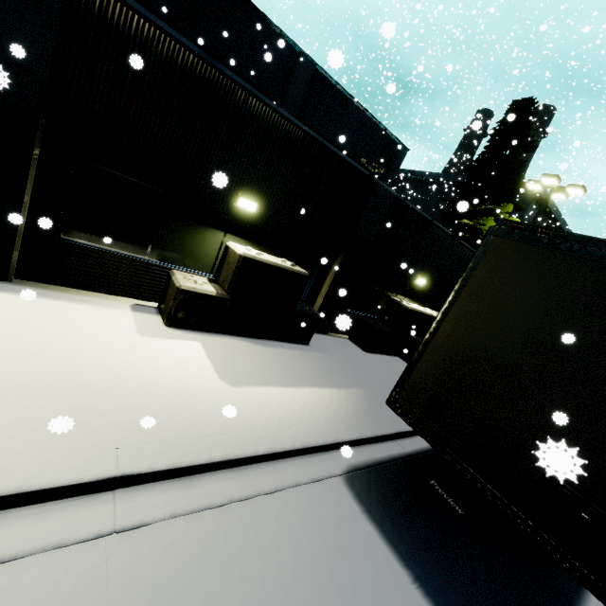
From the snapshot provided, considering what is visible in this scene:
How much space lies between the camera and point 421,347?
4.13 m

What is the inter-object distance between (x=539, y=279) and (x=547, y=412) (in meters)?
1.39

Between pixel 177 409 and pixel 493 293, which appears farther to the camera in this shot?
pixel 177 409

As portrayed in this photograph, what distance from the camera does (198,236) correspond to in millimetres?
7051

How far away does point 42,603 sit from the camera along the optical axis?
2.20m

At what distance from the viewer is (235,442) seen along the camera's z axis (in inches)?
157

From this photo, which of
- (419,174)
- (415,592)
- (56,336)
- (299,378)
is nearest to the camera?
(415,592)

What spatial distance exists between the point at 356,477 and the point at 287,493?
4.49 feet

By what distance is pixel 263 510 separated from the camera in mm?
3582

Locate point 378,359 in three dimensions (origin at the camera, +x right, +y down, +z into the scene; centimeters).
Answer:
(253, 189, 1016)

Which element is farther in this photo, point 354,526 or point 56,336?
point 56,336

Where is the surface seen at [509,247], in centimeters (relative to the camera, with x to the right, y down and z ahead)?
(248, -66, 362)

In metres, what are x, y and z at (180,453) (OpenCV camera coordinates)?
(-1.41, 1.73, 3.49)

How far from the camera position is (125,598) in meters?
2.39

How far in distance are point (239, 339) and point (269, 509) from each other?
13.0 feet

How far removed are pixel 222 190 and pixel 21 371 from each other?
4.86 meters

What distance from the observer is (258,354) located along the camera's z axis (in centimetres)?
675

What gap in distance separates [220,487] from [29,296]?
11.3ft

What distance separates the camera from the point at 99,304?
5.93 m

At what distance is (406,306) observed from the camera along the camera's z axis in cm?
1053

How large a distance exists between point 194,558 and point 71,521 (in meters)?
1.14

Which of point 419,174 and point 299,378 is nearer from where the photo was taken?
point 299,378

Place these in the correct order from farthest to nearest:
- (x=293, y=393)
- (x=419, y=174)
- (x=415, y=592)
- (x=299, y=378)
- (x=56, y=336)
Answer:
1. (x=419, y=174)
2. (x=299, y=378)
3. (x=293, y=393)
4. (x=56, y=336)
5. (x=415, y=592)
